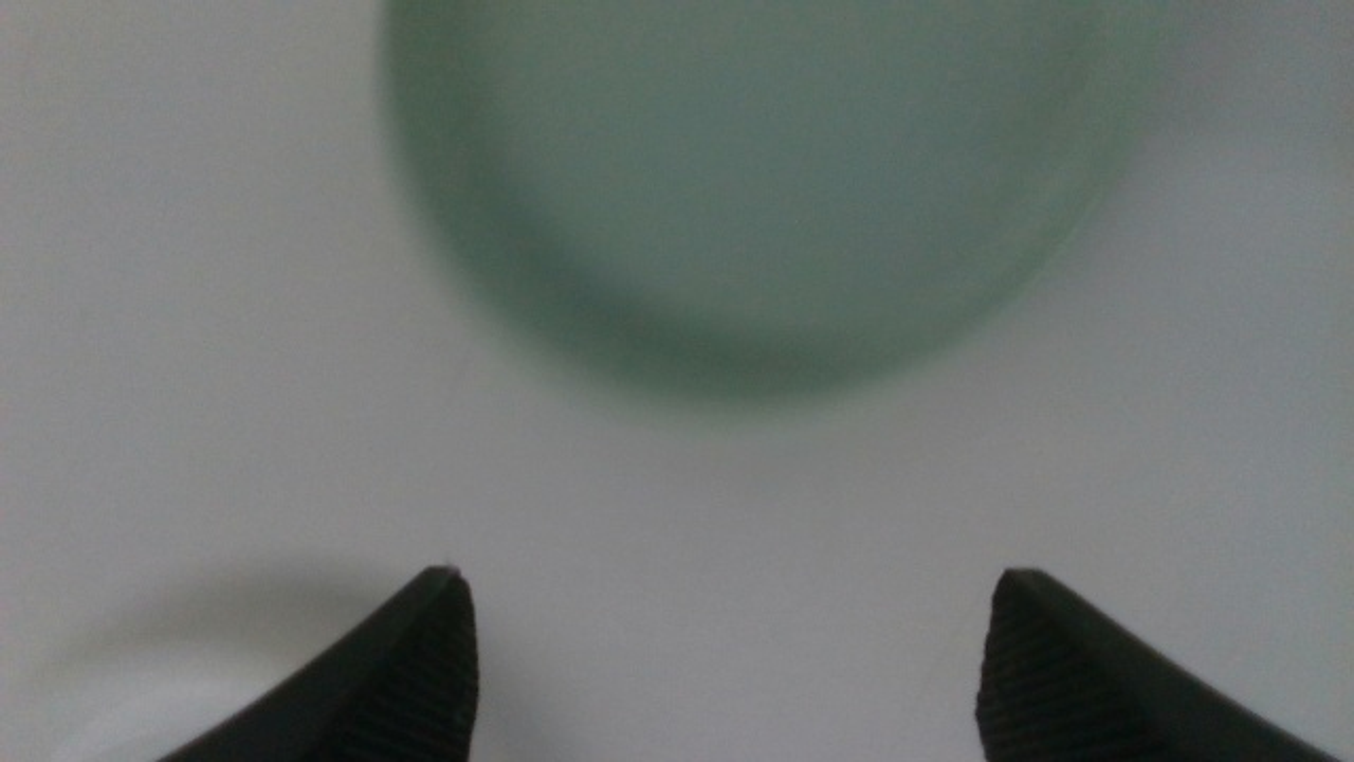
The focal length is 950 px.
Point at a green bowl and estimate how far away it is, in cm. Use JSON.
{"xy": [764, 191], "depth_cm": 23.8}
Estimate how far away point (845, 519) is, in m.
0.227
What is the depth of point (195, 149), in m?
0.273
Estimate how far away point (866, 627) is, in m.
0.224
